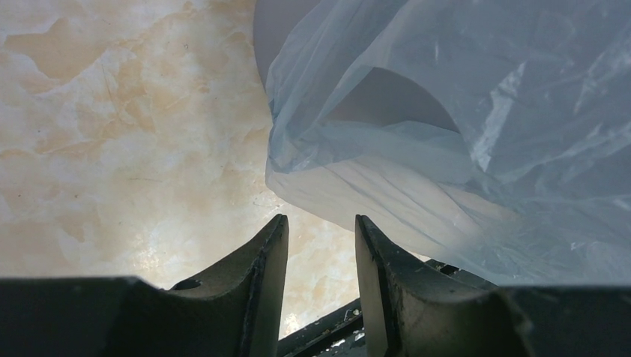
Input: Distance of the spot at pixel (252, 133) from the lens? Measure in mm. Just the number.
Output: 247
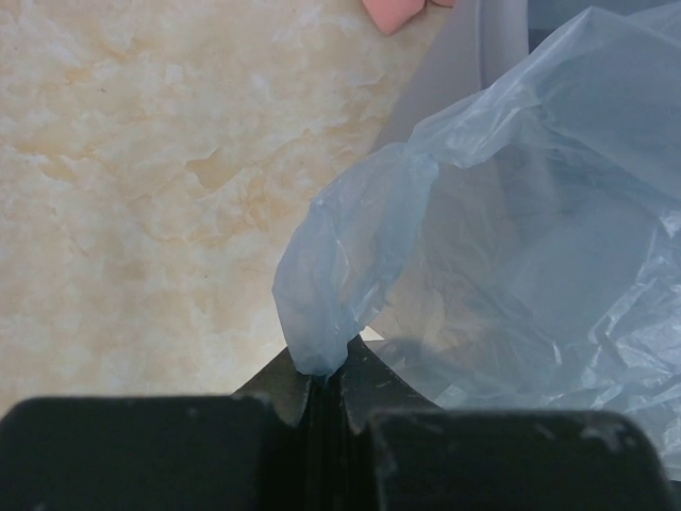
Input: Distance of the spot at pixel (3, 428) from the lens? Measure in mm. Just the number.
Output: 34
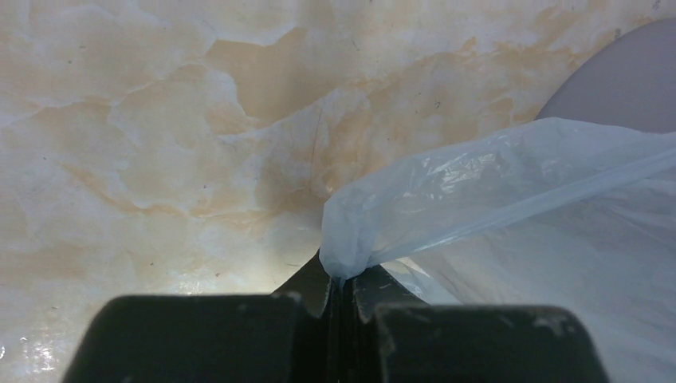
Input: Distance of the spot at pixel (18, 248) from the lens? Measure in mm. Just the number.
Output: 110
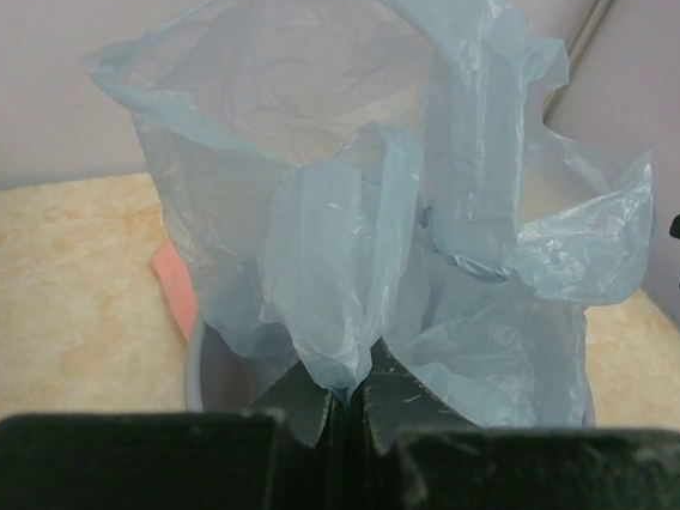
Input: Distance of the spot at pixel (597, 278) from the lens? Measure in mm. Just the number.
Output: 173
